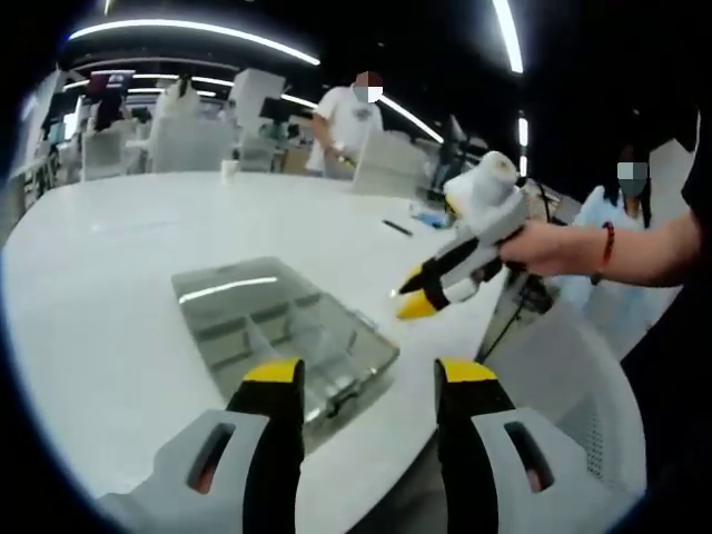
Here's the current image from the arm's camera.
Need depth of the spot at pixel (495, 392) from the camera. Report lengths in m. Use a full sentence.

Looking through the camera, the spot at pixel (495, 392) is about 0.071m away.

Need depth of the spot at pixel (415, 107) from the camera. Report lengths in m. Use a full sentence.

Looking through the camera, the spot at pixel (415, 107) is about 4.376m away.

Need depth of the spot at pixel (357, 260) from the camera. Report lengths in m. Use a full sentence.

Looking through the camera, the spot at pixel (357, 260) is about 0.491m away.

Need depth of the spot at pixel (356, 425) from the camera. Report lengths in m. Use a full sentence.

Looking through the camera, the spot at pixel (356, 425) is about 0.180m away.

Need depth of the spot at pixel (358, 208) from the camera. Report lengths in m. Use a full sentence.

Looking through the camera, the spot at pixel (358, 208) is about 0.921m away.

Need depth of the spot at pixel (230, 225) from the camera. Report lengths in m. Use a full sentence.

Looking through the camera, the spot at pixel (230, 225) is about 0.460m away.

